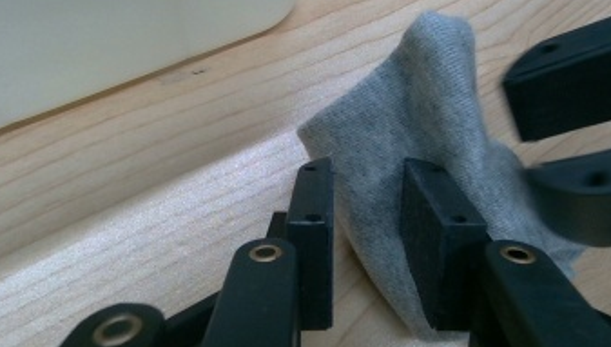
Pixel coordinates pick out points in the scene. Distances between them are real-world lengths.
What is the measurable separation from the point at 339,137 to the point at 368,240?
0.127 feet

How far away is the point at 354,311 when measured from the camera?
16.6 cm

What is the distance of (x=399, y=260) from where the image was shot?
5.32 inches

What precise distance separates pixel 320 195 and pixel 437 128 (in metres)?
0.04

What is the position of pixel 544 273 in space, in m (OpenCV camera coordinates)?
(0.042, 0.017, 0.065)

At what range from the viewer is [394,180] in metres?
0.12

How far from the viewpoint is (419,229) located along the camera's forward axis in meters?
0.09

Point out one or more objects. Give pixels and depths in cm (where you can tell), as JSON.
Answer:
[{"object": "small grey knitted sock", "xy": [419, 142], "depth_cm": 11.6}, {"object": "wooden table", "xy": [129, 215]}]

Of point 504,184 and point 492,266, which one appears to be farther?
point 504,184

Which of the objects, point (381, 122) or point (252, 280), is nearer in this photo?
point (252, 280)

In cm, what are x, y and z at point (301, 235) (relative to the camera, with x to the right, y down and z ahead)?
(-0.1, 1.3, 8.1)

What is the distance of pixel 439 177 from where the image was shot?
98mm

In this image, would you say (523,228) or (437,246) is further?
(523,228)

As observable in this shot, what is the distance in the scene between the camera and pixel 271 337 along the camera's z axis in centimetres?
5.5

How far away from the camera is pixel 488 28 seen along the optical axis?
0.26m

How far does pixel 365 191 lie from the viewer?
127 mm

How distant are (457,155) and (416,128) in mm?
18

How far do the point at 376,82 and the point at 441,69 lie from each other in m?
0.02
